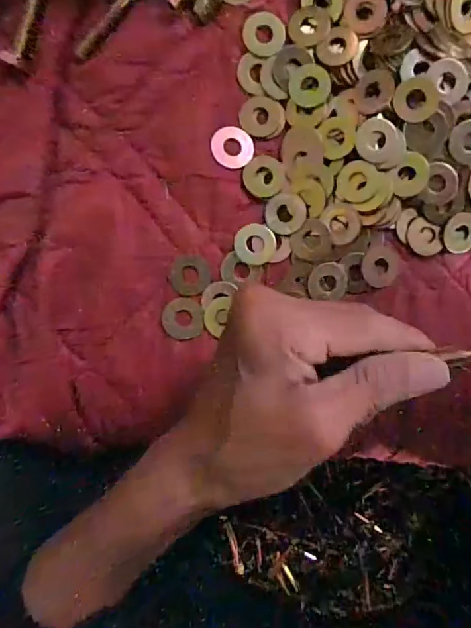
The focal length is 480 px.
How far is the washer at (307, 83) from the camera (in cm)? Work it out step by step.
Edges: (310, 63), (310, 108)
Actual size: about 2.7 cm
Size in pixels = 108 - 63 = 45 px
Distance = focal length * actual size / size in pixels = 480 * 2.7 / 45 = 28.8 cm
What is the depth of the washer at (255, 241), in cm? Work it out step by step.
Edges: (233, 244), (276, 244)
Actual size: about 2.6 cm
Size in pixels = 276 - 233 = 43 px
Distance = focal length * actual size / size in pixels = 480 * 2.6 / 43 = 29.0 cm
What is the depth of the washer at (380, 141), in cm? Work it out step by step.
Edges: (380, 115), (380, 165)
Actual size: about 2.8 cm
Size in pixels = 165 - 115 = 50 px
Distance = focal length * actual size / size in pixels = 480 * 2.8 / 50 = 26.9 cm
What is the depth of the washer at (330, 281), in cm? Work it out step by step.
Edges: (307, 280), (348, 280)
Actual size: about 2.5 cm
Size in pixels = 348 - 307 = 41 px
Distance = focal length * actual size / size in pixels = 480 * 2.5 / 41 = 29.3 cm
